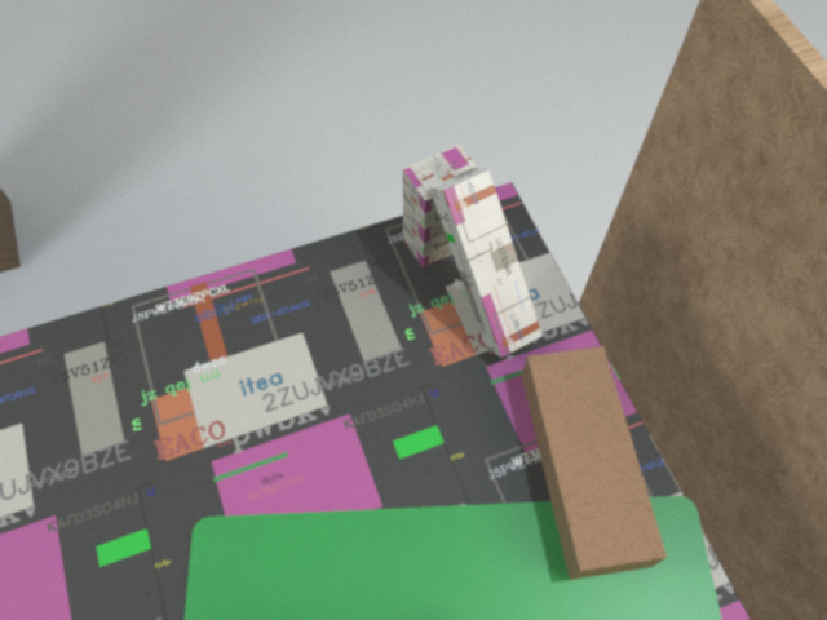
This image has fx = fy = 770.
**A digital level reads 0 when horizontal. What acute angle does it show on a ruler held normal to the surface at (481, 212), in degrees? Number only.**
44

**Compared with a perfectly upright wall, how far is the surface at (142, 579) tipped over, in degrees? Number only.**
90

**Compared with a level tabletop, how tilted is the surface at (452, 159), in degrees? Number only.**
0

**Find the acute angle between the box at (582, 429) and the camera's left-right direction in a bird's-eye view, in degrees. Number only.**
81

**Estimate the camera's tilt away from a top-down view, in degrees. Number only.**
29

